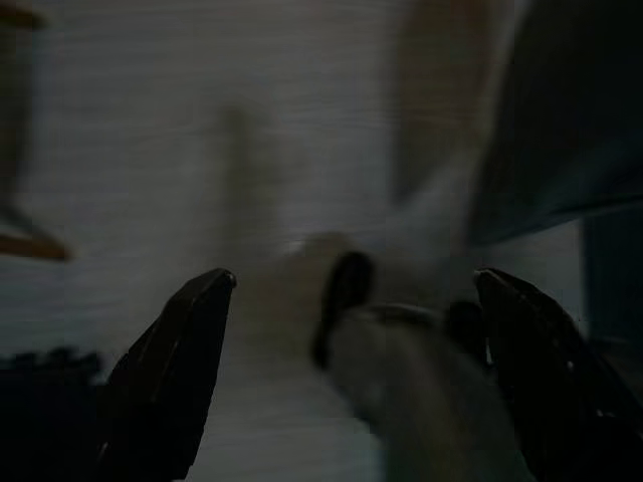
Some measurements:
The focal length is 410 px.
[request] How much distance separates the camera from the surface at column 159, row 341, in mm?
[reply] Roughly 76 mm from the viewpoint.
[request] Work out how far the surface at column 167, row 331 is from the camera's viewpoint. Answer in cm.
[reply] The camera is 7.8 cm from the surface at column 167, row 331.
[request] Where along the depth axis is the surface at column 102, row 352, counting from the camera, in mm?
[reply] Close to 626 mm.
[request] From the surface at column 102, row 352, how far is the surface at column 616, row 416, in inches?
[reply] About 27.5 in apart.
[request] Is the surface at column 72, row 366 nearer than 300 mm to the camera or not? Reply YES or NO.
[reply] NO.
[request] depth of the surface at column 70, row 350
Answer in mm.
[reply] The depth is 622 mm.
